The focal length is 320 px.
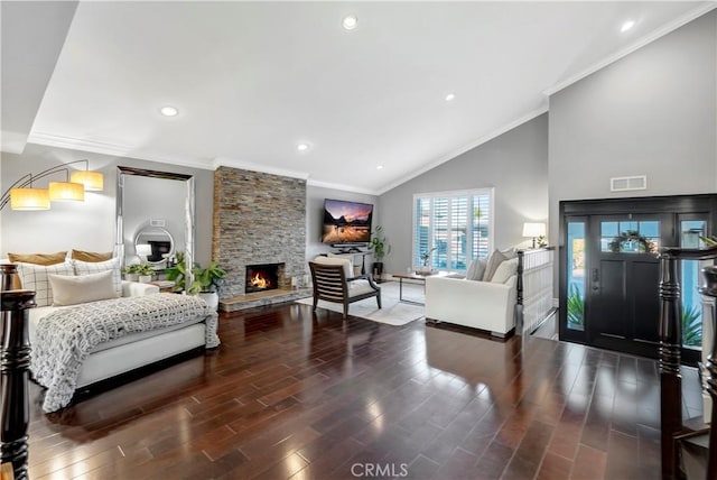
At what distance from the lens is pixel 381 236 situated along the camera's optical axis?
905 centimetres

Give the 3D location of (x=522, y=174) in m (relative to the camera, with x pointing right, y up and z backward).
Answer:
(3.40, 1.36, -6.60)

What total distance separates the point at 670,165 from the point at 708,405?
3.44 meters

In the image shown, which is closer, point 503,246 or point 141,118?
point 141,118

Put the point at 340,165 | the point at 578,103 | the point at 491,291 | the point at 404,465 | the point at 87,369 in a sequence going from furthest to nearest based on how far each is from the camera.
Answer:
the point at 340,165, the point at 578,103, the point at 491,291, the point at 87,369, the point at 404,465

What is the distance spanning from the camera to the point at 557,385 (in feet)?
9.16

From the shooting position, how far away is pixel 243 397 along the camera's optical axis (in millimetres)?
2553

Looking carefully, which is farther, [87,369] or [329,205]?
[329,205]

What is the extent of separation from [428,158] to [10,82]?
6.81 meters

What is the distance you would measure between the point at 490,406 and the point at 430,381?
0.53m

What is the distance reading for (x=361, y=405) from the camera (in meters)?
2.44

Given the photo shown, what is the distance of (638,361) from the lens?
326 centimetres

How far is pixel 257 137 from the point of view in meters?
5.08

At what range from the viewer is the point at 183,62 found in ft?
10.8

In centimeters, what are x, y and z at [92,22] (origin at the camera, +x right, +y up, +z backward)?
(-229, 187, -274)

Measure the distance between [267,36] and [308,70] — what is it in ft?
2.21

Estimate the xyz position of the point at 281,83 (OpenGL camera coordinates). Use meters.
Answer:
(-0.96, 1.95, -3.98)

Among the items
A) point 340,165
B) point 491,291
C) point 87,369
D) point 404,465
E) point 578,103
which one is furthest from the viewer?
point 340,165

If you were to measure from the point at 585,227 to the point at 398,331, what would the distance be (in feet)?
10.00

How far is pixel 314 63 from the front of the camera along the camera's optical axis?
374cm

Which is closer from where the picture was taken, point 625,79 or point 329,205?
point 625,79

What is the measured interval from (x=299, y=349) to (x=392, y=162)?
16.2ft

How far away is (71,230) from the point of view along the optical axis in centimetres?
415
